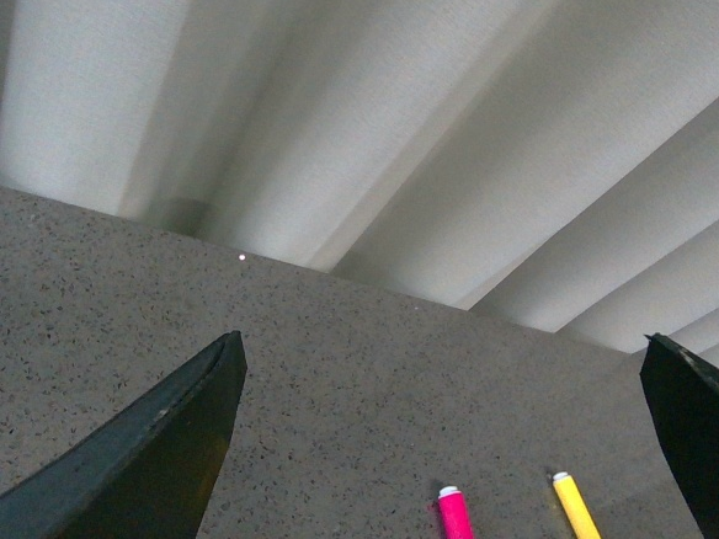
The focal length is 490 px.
the yellow marker at 575,508 from fingertips, gripper axes	right: 131 mm; down: 289 mm; forward: 147 mm
the pink pen at 452,507 z-depth	310 mm
vertical error from the gripper axis to the pink pen at 452,507, wrist view	down: 227 mm
